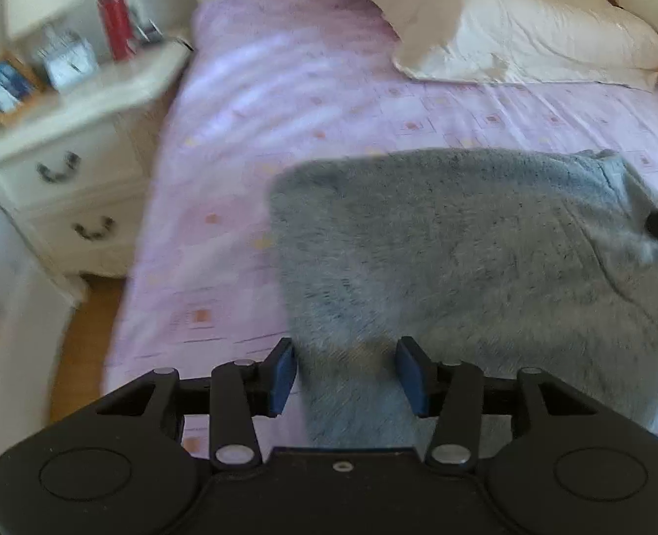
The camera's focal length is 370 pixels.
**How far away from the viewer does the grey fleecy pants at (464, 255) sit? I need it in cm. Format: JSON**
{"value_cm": 16.7}

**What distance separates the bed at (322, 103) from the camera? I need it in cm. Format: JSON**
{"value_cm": 35.5}

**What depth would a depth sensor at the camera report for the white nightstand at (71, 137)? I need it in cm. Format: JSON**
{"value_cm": 52.7}

